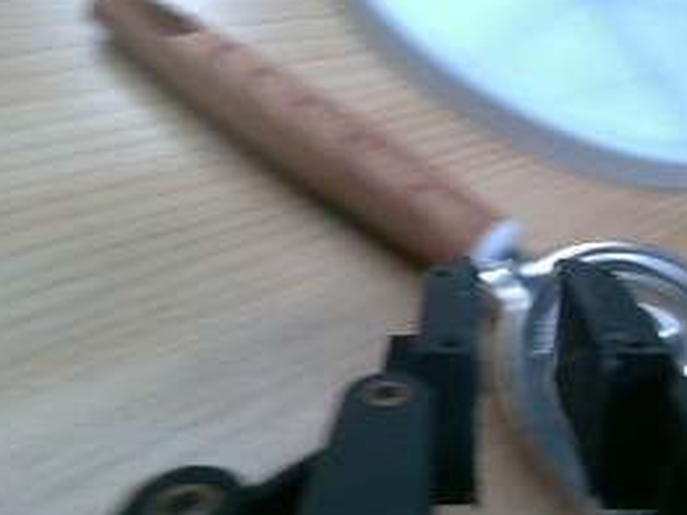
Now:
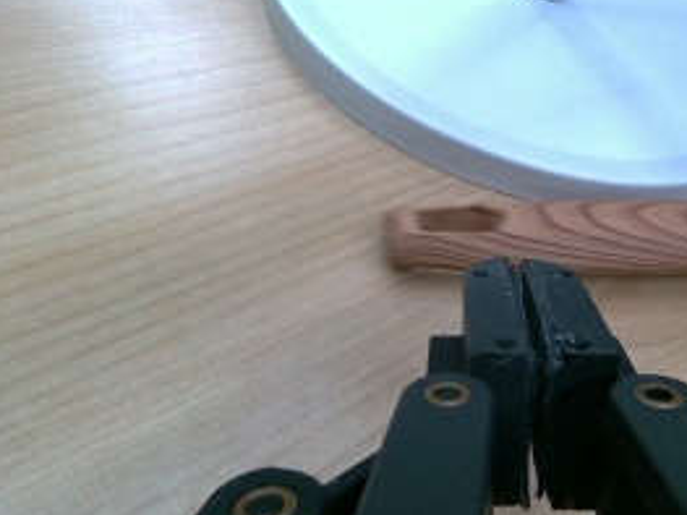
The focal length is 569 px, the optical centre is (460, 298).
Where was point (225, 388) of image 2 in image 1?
[304, 309]
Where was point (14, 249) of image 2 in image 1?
[106, 168]
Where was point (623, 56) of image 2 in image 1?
[654, 44]
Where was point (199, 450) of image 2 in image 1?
[283, 361]
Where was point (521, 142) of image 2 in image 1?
[565, 113]
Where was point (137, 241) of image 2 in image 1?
[217, 171]
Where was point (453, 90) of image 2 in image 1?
[503, 59]
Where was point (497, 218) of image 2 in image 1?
moved
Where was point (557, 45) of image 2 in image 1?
[595, 28]
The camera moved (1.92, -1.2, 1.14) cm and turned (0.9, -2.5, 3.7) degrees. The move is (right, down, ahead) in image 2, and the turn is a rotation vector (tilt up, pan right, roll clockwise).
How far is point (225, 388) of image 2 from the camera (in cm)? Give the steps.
In image 1: (304, 309)
Lens distortion: small
With the camera's turn undone = (304, 309) rotated by (-0.9, 2.5, -3.7) degrees = (332, 327)
Parallax in x = 332 - 225 = 107 px
Pixels from centre = 332 - 460 = -128 px
Depth = (focal length * move right - pixels from centre * move ahead) / parallax = (569 * 1.92 - (-128) * 1.14) / 107 = (1092.48 - (-145.92)) / 107 = 1238.4 / 107 = 11.6 cm
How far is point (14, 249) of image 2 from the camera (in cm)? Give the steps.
In image 1: (106, 168)
Lens distortion: small
With the camera's turn undone = (106, 168) rotated by (-0.9, 2.5, -3.7) degrees = (133, 202)
Parallax in x = 133 - 14 = 119 px
Pixels from centre = 133 - 460 = -327 px
Depth = (focal length * move right - pixels from centre * move ahead) / parallax = (569 * 1.92 - (-327) * 1.14) / 119 = (1092.48 - (-372.78)) / 119 = 1465.26 / 119 = 12.3 cm
